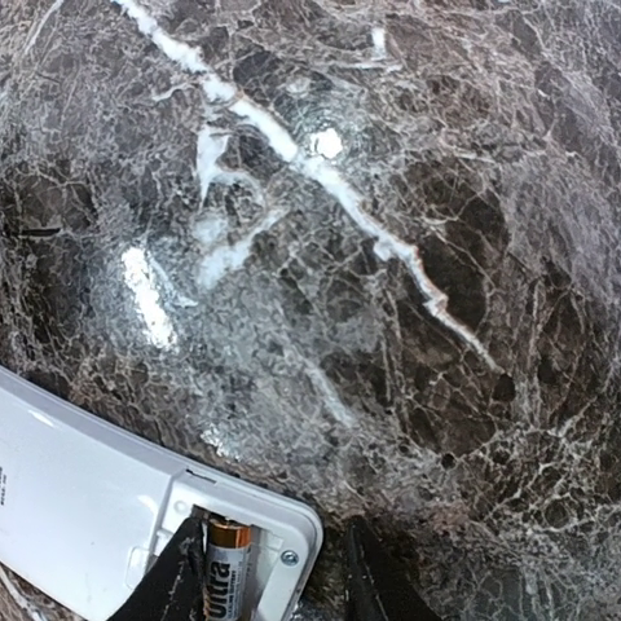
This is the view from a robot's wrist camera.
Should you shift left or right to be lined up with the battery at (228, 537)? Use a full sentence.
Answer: In this image, the battery at (228, 537) sits on the gripper's left.
